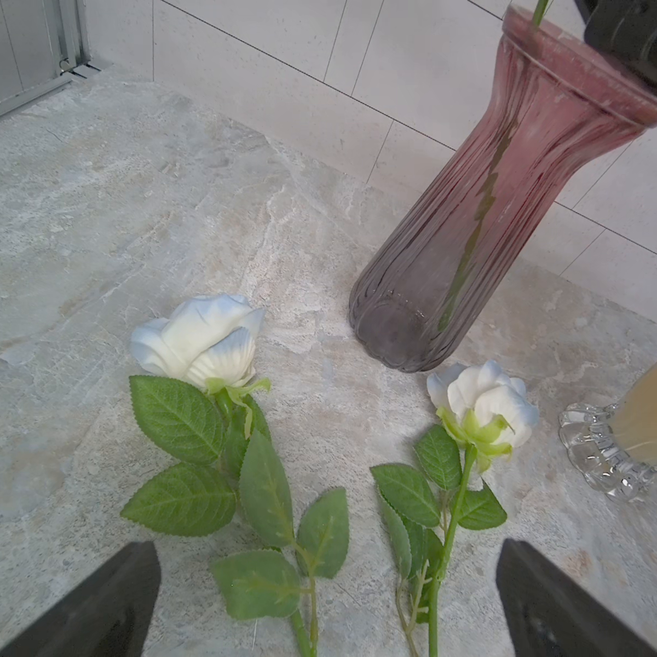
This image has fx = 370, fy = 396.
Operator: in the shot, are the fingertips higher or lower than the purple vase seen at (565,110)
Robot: Lower.
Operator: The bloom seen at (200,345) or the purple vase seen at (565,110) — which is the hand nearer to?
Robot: The bloom.
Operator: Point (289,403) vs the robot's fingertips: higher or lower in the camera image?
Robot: Higher.
